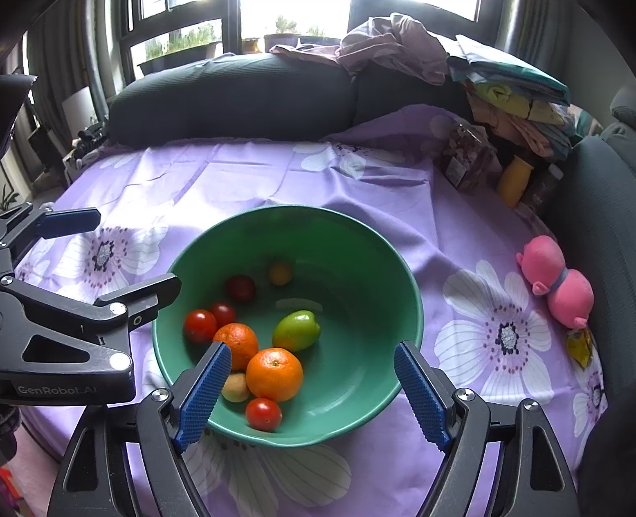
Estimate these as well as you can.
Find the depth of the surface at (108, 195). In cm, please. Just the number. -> 38.2
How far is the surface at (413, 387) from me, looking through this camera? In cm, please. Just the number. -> 9.1
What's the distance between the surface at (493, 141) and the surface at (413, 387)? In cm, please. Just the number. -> 61.1
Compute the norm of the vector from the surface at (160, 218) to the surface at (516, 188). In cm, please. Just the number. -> 70.2
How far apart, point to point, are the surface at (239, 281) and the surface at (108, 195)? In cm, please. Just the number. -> 41.7
